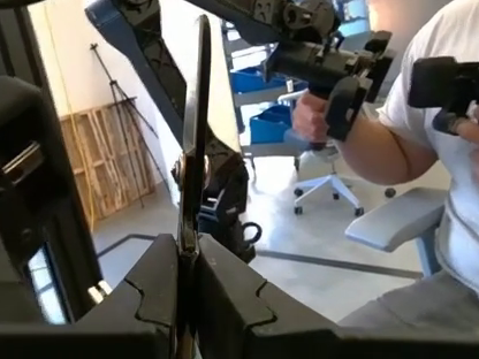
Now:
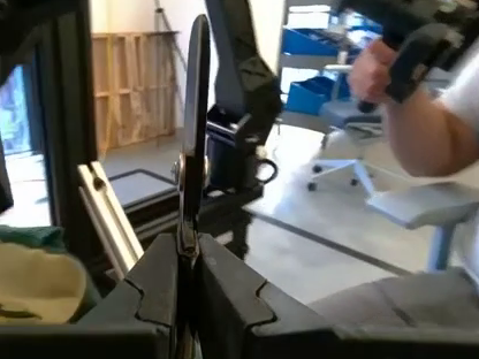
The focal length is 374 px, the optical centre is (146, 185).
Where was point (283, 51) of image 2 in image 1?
[236, 92]
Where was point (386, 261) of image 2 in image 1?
[387, 267]
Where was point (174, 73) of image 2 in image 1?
[140, 134]
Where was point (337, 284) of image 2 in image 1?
[351, 302]
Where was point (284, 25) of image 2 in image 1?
[231, 70]
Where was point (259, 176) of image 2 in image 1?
[247, 238]
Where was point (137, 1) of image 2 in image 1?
[90, 80]
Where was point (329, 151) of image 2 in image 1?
[304, 172]
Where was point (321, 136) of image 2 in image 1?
[292, 159]
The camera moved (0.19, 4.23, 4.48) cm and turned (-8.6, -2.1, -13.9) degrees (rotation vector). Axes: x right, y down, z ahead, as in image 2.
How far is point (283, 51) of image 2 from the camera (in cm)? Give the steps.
Match in image 1: (236, 92)
Lens distortion: small
With the camera's turn undone = (236, 92) rotated by (8.6, 2.1, 13.9) degrees = (283, 57)
Disparity in y = 57 − 51 = 6 px, too small to triangulate
Depth by eye ≈ 343.6 cm
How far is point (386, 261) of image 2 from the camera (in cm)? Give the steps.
Match in image 1: (387, 267)
Lens distortion: small
With the camera's turn undone = (387, 267) rotated by (8.6, 2.1, 13.9) degrees = (378, 267)
Disparity in x = 378 − 386 = -8 px, too small to triangulate
Depth by eye ≈ 179.2 cm
